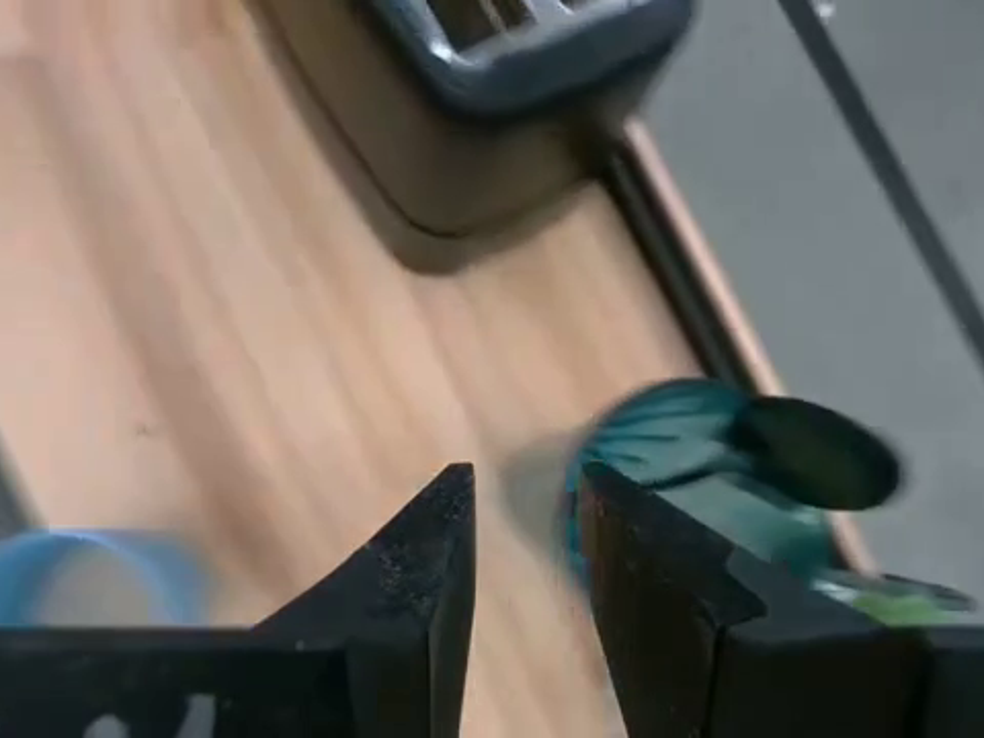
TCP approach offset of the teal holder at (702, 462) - 10 centimetres
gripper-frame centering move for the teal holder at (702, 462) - 7 centimetres right and 5 centimetres down
